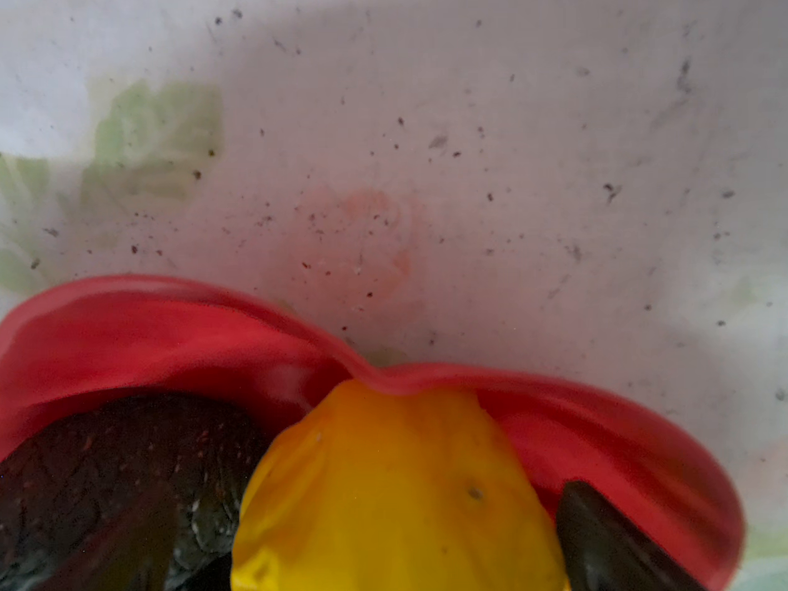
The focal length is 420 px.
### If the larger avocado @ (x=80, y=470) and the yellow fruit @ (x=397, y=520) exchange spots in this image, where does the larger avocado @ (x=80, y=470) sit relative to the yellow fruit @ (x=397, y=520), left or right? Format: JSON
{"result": "right"}

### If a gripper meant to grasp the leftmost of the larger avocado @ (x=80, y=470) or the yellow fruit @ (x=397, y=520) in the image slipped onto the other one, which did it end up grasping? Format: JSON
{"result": "the yellow fruit"}

